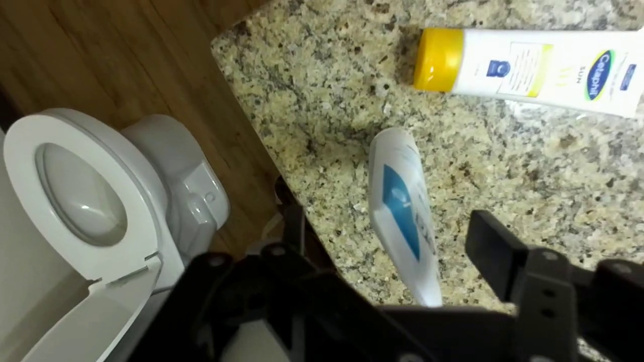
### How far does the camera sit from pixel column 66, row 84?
About 1342 mm

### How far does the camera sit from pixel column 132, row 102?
About 1320 mm

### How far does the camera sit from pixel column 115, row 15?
About 1212 mm

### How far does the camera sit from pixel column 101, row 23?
About 1231 mm

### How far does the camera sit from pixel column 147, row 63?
About 1255 mm

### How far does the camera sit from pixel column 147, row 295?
About 842 mm

